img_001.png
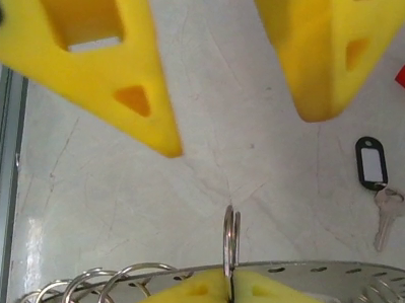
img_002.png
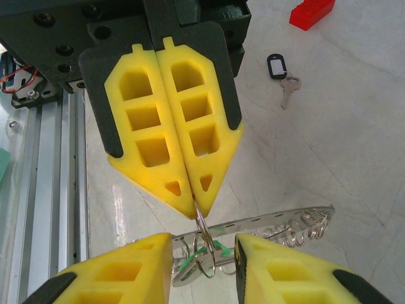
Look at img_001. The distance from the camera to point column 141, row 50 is 6.2cm.
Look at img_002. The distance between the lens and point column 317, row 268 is 6.5cm.
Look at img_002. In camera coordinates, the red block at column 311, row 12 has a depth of 34.9cm.
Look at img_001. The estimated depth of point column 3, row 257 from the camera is 26.9cm.
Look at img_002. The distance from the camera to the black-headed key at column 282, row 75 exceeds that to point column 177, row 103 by 23.4cm.
